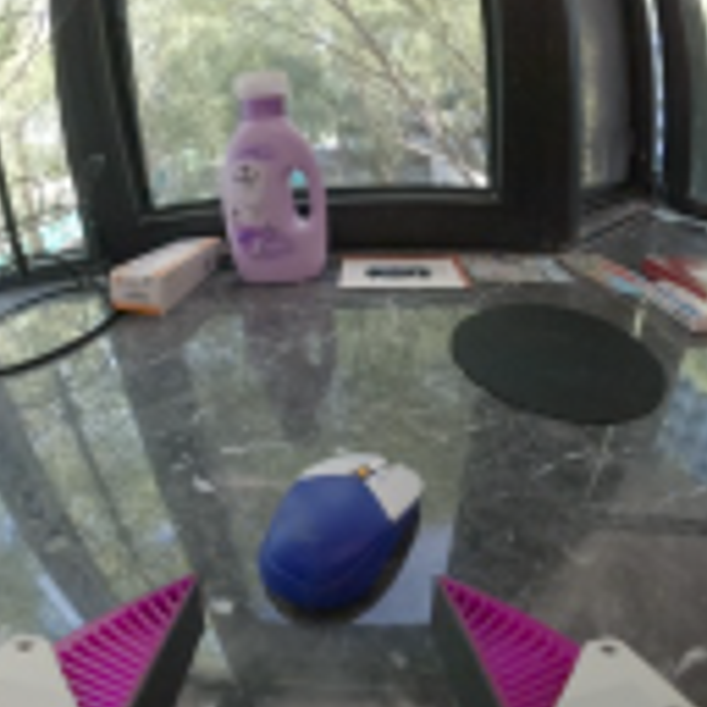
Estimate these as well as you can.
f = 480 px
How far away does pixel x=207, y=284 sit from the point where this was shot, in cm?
63.2cm
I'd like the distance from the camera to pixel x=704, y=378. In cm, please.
39.0cm
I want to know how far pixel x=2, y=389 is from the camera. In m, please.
0.424m
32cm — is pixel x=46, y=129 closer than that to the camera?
No
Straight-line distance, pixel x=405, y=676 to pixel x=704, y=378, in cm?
41.2cm
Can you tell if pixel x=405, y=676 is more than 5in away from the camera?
Yes
